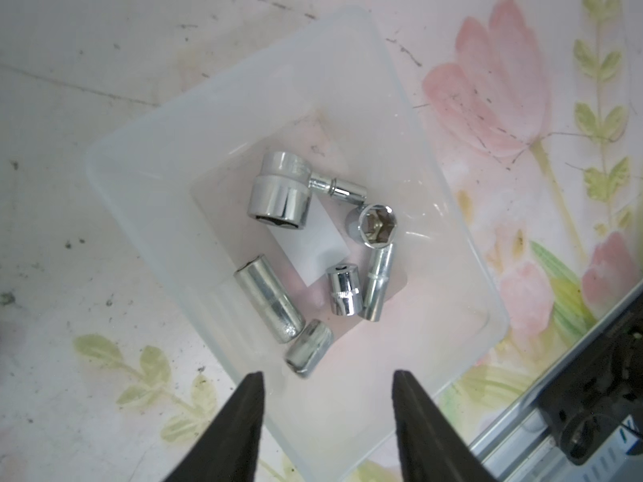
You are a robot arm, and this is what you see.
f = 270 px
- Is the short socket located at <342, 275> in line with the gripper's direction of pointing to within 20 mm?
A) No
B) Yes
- B
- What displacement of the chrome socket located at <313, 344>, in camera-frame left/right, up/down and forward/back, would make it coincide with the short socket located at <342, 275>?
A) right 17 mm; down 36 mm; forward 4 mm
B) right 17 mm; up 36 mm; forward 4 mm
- B
